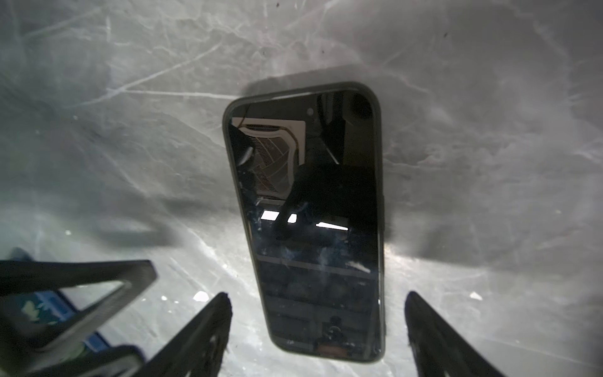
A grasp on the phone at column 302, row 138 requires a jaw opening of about 8 cm.
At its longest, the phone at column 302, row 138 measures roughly 15 cm.
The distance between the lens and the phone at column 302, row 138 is 10 cm.
